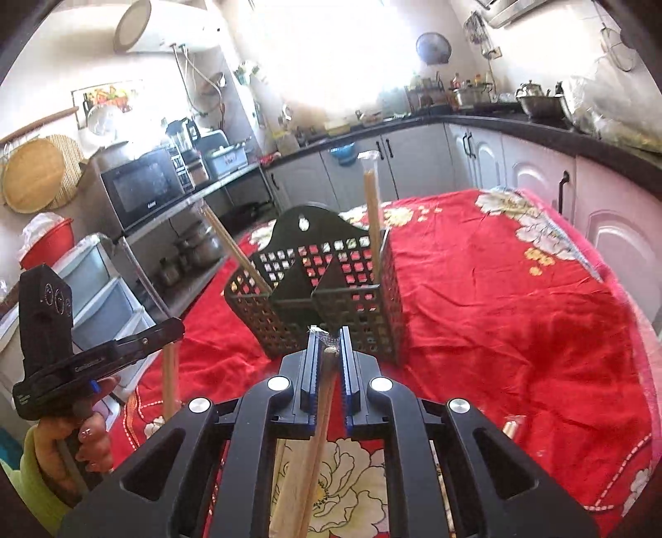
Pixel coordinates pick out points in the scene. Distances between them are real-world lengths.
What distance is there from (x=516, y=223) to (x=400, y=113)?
176.0 centimetres

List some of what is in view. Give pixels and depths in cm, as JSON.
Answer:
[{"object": "red flowered cloth", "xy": [497, 298], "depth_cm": 24.6}, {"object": "dark perforated utensil basket", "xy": [319, 290], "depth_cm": 21.8}, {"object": "microwave", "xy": [143, 186], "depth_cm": 79.5}]

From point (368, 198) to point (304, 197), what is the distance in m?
1.558

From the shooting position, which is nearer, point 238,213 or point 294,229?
point 294,229

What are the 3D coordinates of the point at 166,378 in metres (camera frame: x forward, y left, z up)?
(0.160, 0.130, -0.085)

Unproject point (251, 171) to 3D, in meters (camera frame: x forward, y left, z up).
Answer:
(1.631, 0.547, 0.703)

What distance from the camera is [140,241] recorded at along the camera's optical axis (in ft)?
3.539

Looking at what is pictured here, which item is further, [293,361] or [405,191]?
[405,191]

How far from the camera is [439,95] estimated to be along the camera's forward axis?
1443 mm

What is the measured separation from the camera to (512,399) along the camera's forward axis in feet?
0.513

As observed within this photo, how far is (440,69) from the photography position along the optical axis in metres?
1.355

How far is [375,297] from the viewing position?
20.0 cm

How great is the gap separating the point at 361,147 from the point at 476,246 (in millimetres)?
1321

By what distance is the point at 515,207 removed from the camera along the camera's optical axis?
1.313 feet

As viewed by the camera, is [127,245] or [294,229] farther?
[127,245]

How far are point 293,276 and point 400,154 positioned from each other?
1435 mm

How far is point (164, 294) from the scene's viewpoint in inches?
41.00

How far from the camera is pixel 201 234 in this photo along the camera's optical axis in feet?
3.597
